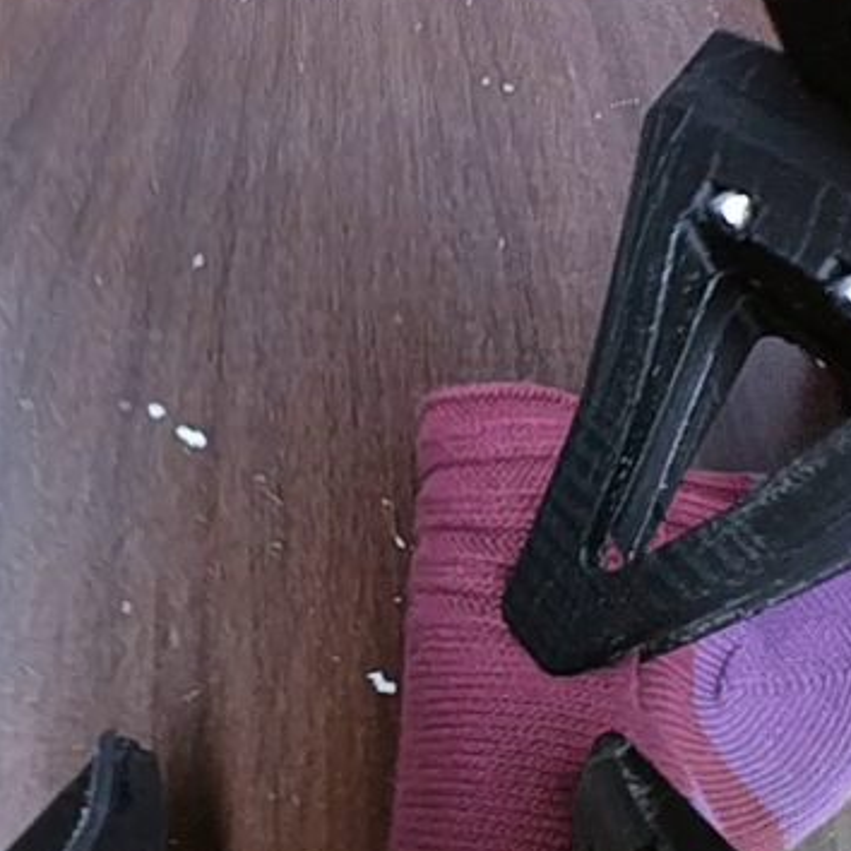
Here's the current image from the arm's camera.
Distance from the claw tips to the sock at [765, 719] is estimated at 8.0 centimetres.
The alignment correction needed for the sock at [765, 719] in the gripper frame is 7.3 centimetres to the right and 2.5 centimetres down.
